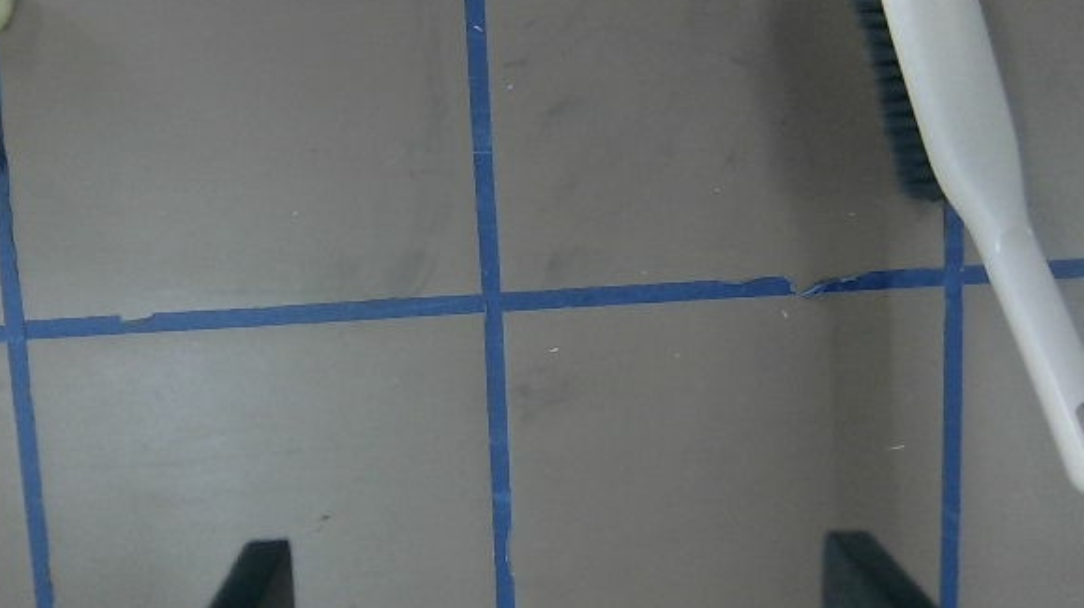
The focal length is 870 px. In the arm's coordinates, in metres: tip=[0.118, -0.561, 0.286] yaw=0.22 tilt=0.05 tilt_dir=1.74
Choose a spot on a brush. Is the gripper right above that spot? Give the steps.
Brush: at (948, 124)
Where the gripper would land: (513, 327)
Gap right in the picture ≈ 0.195 m
Gap up in the picture ≈ 0.098 m
Picture right, in the arm's axes = (cos(yaw), sin(yaw)) = (cos(0.22), sin(0.22)) = (0.976, 0.218)
Picture up, in the arm's axes = (-sin(yaw), cos(yaw)) = (-0.218, 0.976)
Move = gap right · picture right + gap up · picture up = 0.195 · (0.976, 0.218) + 0.098 · (-0.218, 0.976) = (0.169, 0.138) m
Target = tip + move = (0.118, -0.561) + (0.169, 0.138) = (0.287, -0.423) m
Length of the move = √(0.169² + 0.138²) = 0.218 m
Lined up (within 0.02 m)? 0.218 ≥ 0.02, so no
